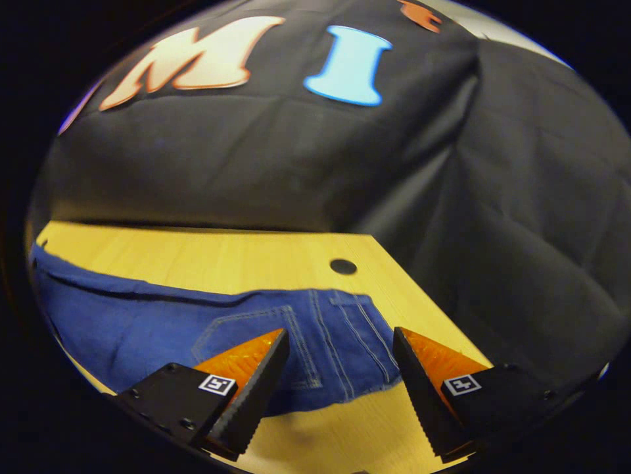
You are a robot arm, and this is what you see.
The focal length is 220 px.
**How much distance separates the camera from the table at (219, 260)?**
About 35.0 cm

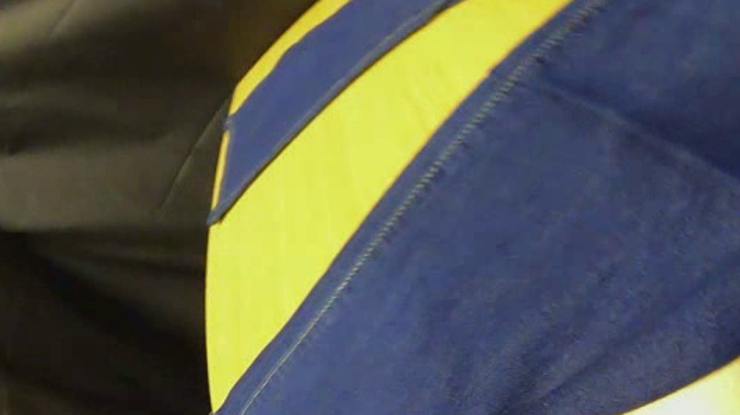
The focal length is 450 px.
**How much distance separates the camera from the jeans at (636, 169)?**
About 14.7 cm

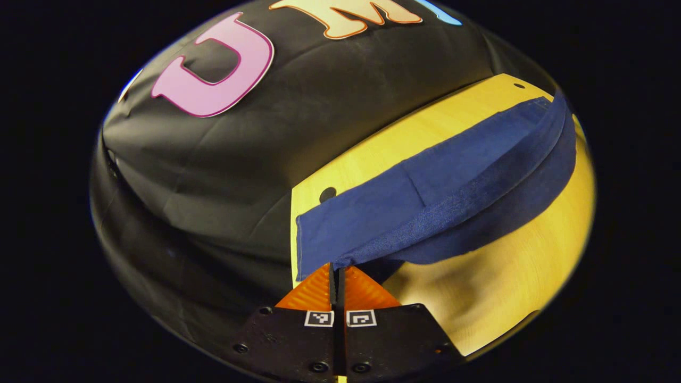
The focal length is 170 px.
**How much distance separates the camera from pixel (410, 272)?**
About 22.6 cm

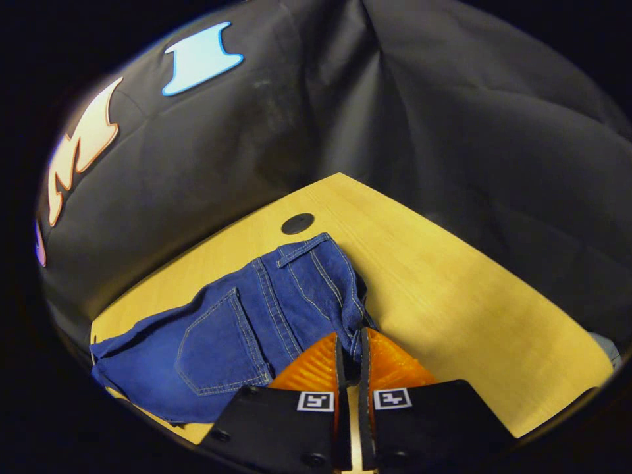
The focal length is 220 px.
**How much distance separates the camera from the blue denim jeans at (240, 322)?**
About 19.5 cm

